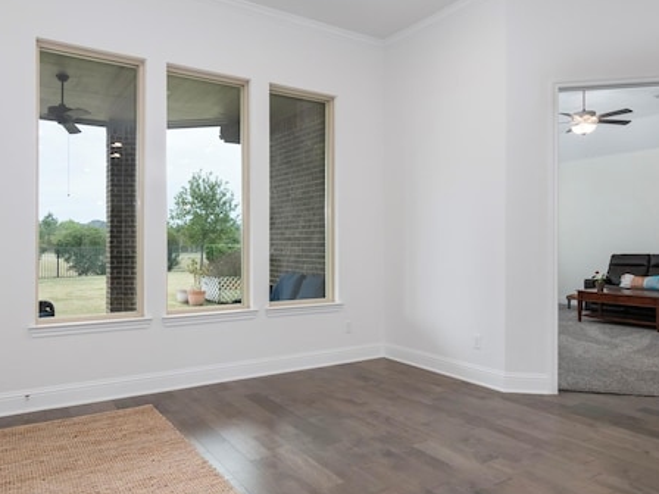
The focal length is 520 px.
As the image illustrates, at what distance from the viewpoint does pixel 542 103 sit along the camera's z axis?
4028 mm

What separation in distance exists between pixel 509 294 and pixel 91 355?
3162 millimetres

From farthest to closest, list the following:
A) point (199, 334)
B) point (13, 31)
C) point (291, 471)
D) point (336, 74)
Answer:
point (336, 74)
point (199, 334)
point (13, 31)
point (291, 471)

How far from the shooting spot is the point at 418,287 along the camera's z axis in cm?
488

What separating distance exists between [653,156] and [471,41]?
20.2 ft

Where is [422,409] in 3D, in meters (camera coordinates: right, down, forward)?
(0.64, 1.12, 3.57)

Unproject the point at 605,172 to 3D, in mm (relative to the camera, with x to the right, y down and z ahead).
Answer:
(4989, -1338, 9479)

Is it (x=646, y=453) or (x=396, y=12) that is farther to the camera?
(x=396, y=12)

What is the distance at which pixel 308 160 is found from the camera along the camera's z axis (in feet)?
16.4

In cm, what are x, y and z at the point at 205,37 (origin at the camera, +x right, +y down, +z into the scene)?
(-101, -170, 426)

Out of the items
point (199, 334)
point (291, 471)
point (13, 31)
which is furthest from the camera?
point (199, 334)

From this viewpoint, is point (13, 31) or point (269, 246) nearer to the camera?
point (13, 31)

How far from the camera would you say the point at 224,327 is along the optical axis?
432 centimetres

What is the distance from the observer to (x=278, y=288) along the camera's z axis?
4.75 meters

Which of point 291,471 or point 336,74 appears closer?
point 291,471

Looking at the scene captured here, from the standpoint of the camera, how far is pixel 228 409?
3552mm

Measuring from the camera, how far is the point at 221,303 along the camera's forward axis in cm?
443

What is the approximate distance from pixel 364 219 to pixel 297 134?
1.05 meters

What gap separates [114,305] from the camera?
12.8 ft

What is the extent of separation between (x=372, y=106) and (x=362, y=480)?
3.76 metres

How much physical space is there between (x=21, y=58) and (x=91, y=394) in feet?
7.71

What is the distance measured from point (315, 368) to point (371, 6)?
3.21 meters

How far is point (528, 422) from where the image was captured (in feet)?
10.8
